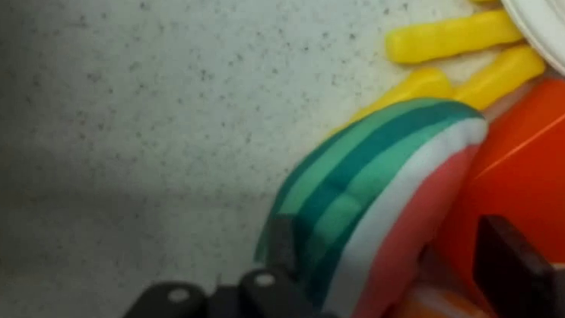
Range to the red plastic holder at (534, 183)?
a) 0.174 m
b) 0.302 m

a) 0.174 m

Which has more distance from the camera: the surface at (31, 201) or the striped watermelon-slice plush toy at (374, 183)?
a) the striped watermelon-slice plush toy at (374, 183)
b) the surface at (31, 201)

b) the surface at (31, 201)

The surface at (415, 262) is how far from the camera?
a) 0.320 m
b) 0.169 m
c) 0.606 m

b) 0.169 m

I need to know if the surface at (555, 89) is closer than 0.4 m to the camera.
a) No
b) Yes

b) Yes

Which is closer: the surface at (106, 138), the surface at (322, 271)?
a) the surface at (322, 271)
b) the surface at (106, 138)

a) the surface at (322, 271)

